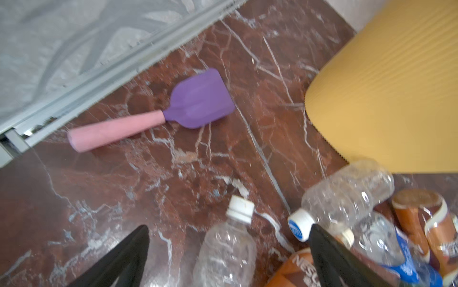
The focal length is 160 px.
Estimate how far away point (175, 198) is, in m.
0.21
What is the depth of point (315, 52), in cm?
34.6
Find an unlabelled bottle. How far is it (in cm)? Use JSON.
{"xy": [226, 261], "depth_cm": 16.8}
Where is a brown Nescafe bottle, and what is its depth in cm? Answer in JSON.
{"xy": [412, 212], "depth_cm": 25.1}
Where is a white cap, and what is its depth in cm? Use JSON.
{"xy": [240, 209], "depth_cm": 18.8}
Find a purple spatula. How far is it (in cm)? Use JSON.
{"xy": [201, 101], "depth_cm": 23.5}
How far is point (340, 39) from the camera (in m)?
0.38
